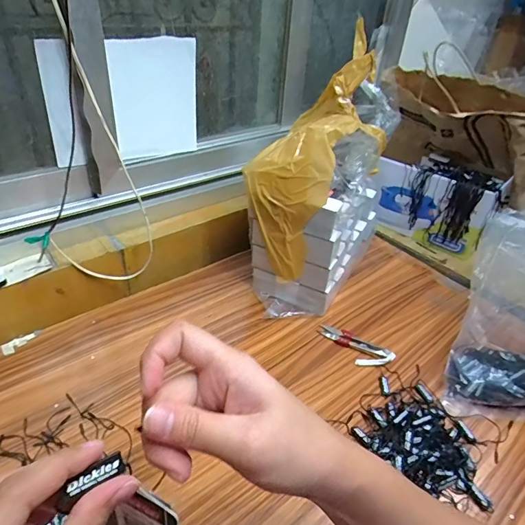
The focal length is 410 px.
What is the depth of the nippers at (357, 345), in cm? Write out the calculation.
Opposite edges: (319, 330), (392, 361)
Actual size ~ 11.0 cm
Size in the image = sqrt((392 - 319)**2 + (361 - 330)**2) = 79 px
Distance from the camera = focal length * actual size / size in the image = 410 * 11.0 / 79 = 57.1 cm
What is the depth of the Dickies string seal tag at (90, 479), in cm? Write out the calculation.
Opposite edges: (53, 507), (122, 457)
Actual size ~ 3.8 cm
Size in the image = sqrt((122 - 53)**2 + (507 - 457)**2) = 85 px
Distance from the camera = focal length * actual size / size in the image = 410 * 3.8 / 85 = 18.3 cm
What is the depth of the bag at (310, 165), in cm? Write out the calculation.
Opposite edges: (360, 17), (282, 279)
Actual size ~ 39.3 cm
Size in the image = sqrt((360 - 282)**2 + (279 - 17)**2) = 273 px
Distance from the camera = focal length * actual size / size in the image = 410 * 39.3 / 273 = 59.0 cm
